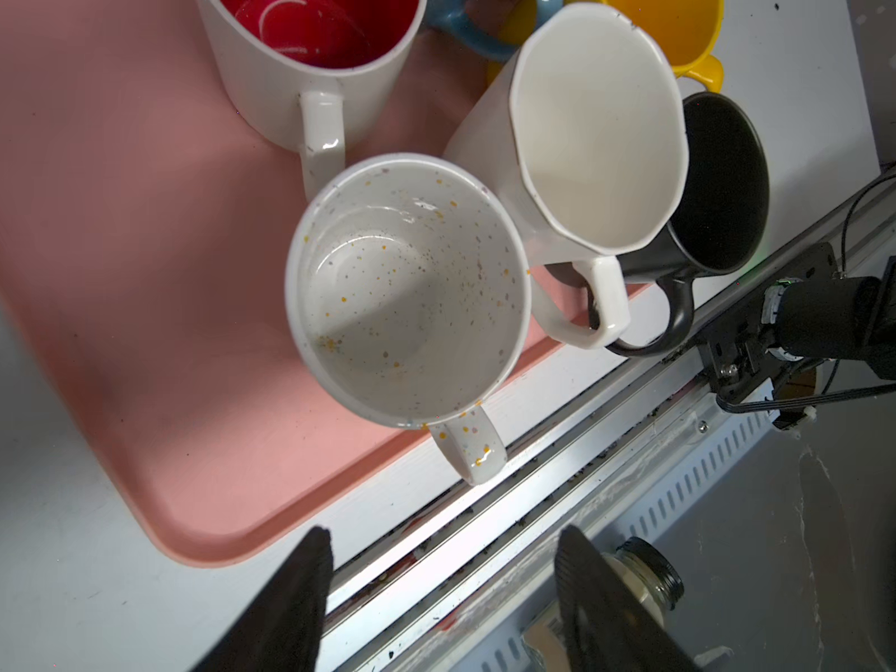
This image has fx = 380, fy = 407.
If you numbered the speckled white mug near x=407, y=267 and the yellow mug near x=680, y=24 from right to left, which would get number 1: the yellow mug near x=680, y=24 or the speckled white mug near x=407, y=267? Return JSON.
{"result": "the yellow mug"}
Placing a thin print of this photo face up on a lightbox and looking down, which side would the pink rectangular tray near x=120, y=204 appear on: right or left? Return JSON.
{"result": "left"}
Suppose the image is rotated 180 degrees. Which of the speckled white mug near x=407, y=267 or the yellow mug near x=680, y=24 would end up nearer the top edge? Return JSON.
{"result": "the speckled white mug"}
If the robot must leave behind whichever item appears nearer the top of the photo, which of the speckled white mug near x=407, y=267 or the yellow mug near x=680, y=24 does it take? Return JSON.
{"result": "the speckled white mug"}
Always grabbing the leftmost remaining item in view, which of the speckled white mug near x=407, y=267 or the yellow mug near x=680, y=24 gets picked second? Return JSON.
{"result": "the yellow mug"}
